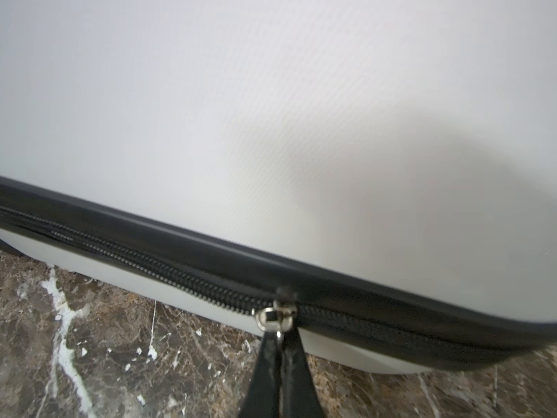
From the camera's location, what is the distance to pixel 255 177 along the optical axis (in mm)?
64

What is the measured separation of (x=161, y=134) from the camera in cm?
6.4

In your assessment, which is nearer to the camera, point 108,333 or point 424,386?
point 424,386

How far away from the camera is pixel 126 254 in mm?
91

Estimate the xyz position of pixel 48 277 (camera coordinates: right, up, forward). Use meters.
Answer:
(-0.212, -0.059, 0.218)

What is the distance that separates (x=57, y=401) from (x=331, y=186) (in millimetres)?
227

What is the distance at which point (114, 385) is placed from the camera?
163 millimetres

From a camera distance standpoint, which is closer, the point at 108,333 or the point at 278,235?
the point at 278,235

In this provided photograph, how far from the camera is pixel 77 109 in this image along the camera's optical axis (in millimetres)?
69

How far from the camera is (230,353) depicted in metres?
0.171

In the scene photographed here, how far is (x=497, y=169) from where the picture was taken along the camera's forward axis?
5.0 cm

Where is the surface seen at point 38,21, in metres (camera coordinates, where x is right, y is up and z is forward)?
(-0.063, 0.046, 0.062)

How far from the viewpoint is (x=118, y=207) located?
3.19 inches

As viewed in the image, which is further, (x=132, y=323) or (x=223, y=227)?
(x=132, y=323)

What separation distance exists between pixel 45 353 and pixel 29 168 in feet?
0.556

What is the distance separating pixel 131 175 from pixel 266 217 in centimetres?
4.4

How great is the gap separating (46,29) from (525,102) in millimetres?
112
